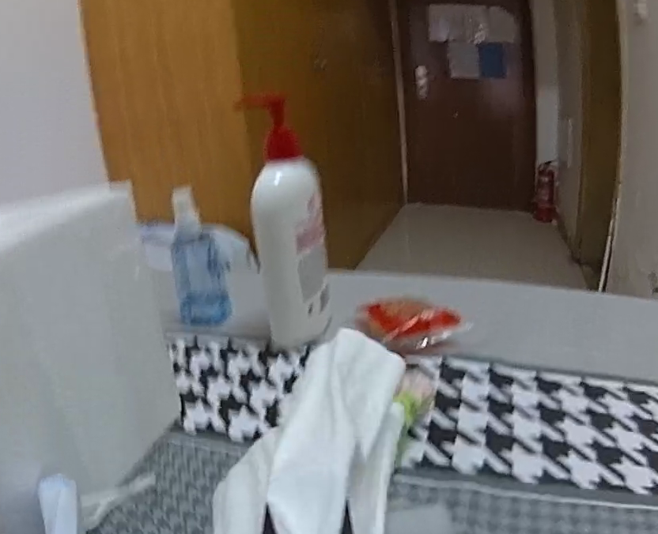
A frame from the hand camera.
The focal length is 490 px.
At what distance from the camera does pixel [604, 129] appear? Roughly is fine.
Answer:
7 ft
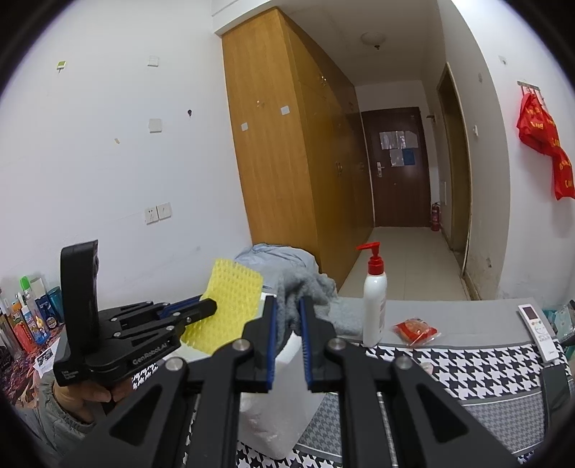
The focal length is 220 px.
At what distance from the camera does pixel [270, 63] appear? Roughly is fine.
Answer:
4 ft
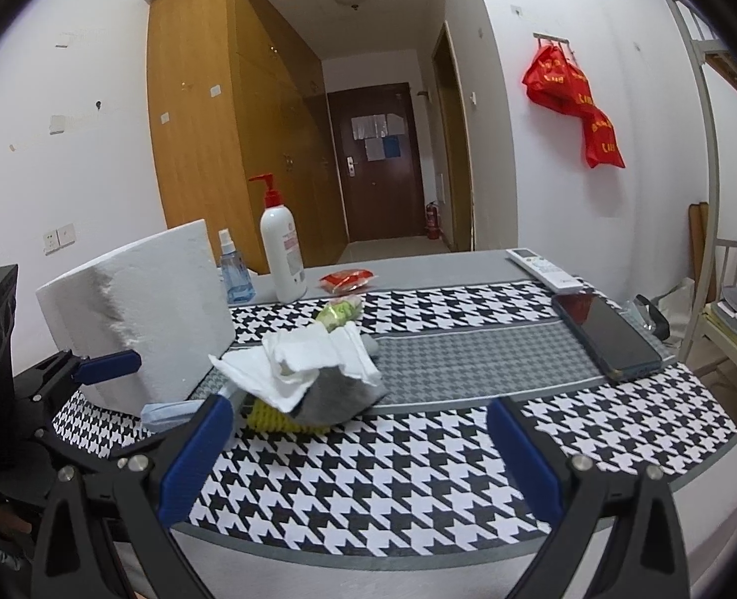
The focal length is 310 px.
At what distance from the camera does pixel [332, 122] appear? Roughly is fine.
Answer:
11 ft
